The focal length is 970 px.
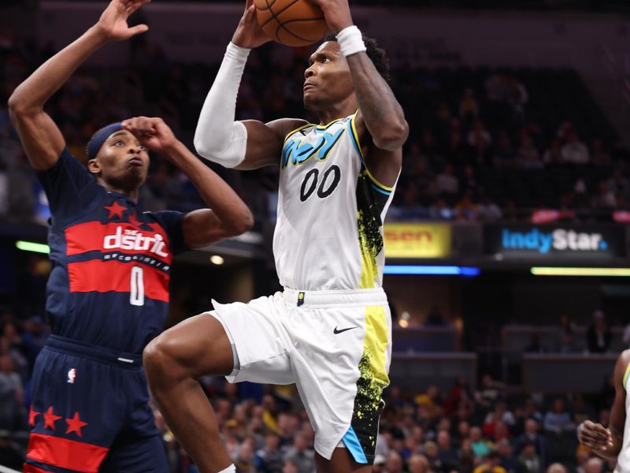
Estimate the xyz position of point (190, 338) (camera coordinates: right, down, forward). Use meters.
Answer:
(-0.49, 0.40, 3.83)

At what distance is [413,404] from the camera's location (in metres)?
16.6

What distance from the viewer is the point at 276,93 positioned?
22.7 metres

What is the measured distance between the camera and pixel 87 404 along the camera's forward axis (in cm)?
395

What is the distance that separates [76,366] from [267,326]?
80 centimetres

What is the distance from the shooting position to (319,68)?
4.31 m

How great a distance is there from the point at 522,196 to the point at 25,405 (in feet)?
45.6

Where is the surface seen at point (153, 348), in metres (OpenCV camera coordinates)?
(-0.63, 0.44, 3.78)

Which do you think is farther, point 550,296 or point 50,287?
point 550,296

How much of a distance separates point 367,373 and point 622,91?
24592mm

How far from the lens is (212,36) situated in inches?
995

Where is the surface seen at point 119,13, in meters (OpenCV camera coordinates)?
(-0.86, -0.98, 4.27)

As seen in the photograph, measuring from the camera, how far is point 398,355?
61.2 ft

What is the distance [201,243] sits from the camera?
4.52m

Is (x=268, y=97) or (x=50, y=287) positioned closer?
(x=50, y=287)

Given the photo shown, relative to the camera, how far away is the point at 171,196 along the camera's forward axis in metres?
16.7

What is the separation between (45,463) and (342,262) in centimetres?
146

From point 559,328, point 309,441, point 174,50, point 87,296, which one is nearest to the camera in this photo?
point 87,296

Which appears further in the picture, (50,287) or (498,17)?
(498,17)

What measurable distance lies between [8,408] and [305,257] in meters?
7.44

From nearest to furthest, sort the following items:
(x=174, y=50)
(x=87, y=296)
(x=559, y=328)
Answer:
(x=87, y=296)
(x=559, y=328)
(x=174, y=50)

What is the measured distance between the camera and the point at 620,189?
21.4 m

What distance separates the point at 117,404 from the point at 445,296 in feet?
70.7
